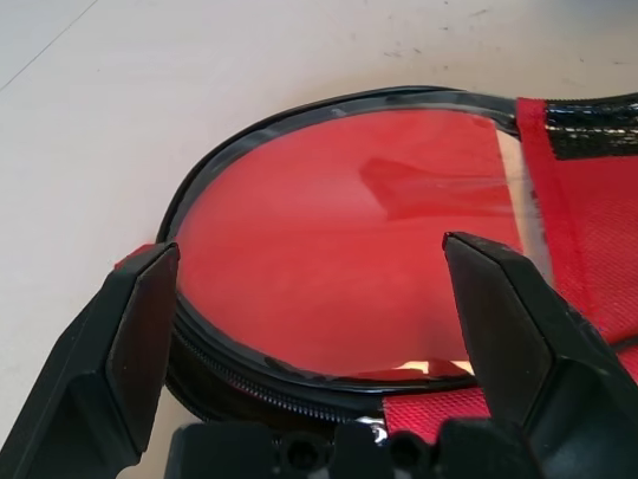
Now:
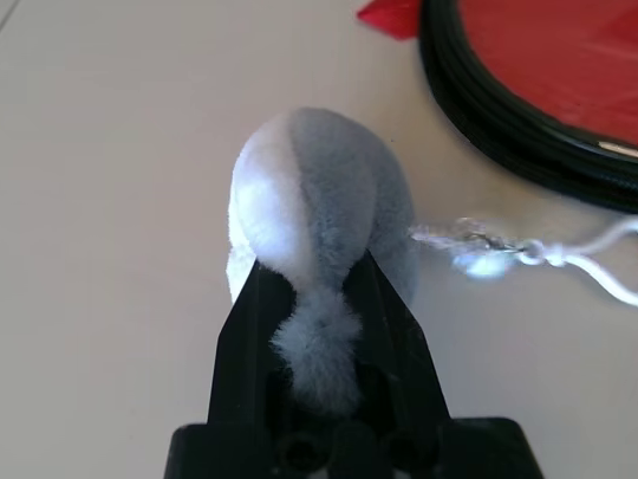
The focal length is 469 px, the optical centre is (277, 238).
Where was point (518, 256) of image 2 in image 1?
hidden
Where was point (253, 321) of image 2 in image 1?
on the gripper
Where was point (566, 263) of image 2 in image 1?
hidden
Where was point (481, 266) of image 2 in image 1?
hidden
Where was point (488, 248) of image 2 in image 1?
hidden
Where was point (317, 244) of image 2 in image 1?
out of view
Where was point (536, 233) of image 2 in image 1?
hidden
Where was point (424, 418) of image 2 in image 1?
on the gripper
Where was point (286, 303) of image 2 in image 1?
on the gripper
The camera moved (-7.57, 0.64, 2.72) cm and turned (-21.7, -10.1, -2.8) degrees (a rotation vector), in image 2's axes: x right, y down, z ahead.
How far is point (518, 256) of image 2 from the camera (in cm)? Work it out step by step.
In image 1: hidden, so can't triangulate
Estimated depth ≈ 15.1 cm
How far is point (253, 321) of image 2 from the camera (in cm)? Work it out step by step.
In image 1: it moves with the camera, so can't triangulate
Estimated depth ≈ 9.1 cm
